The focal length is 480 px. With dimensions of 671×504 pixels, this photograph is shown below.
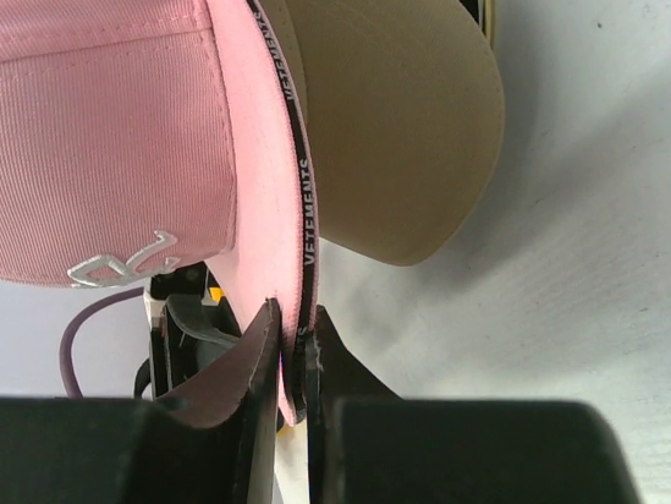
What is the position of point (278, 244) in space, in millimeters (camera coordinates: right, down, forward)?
(-16, -2, 134)

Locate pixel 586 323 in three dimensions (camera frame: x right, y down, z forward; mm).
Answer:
(103, 30, 200)

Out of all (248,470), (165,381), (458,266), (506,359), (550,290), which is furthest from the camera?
(165,381)

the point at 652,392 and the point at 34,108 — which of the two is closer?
the point at 34,108

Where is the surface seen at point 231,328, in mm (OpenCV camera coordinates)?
(-67, 49, 304)

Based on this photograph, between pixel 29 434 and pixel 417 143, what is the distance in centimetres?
17.2

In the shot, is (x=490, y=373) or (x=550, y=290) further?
(x=490, y=373)

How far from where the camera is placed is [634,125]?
167 mm

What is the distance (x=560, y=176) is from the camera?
0.198m

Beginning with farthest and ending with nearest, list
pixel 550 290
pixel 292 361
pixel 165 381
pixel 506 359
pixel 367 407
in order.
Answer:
pixel 165 381 > pixel 506 359 > pixel 550 290 > pixel 292 361 > pixel 367 407

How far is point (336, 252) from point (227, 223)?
0.236 m

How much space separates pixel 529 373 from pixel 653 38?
0.149m

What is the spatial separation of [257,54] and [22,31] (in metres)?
0.073

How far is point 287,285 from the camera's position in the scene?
0.413 feet

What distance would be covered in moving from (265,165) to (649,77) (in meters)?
0.129

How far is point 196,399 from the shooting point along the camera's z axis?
0.075 meters

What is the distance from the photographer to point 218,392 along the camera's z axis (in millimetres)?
78

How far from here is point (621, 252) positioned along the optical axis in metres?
0.180

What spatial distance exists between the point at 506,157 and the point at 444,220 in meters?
0.043

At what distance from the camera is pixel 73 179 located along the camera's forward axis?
15.1 centimetres

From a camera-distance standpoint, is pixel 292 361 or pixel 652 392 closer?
pixel 292 361

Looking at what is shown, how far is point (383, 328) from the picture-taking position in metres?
0.365

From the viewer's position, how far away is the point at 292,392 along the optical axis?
0.127m
